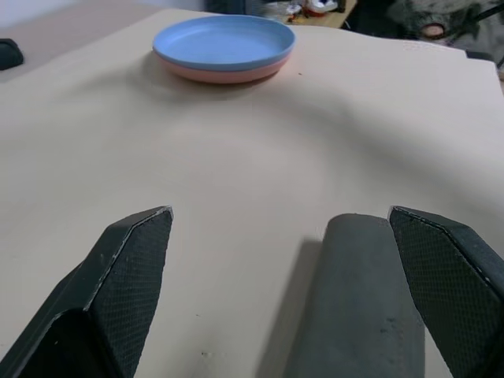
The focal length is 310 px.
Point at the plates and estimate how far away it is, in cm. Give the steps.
Pixel: (224, 49)
Edge pixels: (153, 43), (294, 43)
Size in pixels = 294 - 153 = 141 px
Physical size ≈ 19.8 cm
Distance = focal length * physical size / size in pixels = 310 * 19.8 / 141 = 43.5 cm
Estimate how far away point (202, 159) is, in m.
0.29
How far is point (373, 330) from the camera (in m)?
0.15
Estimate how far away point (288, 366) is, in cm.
14.2
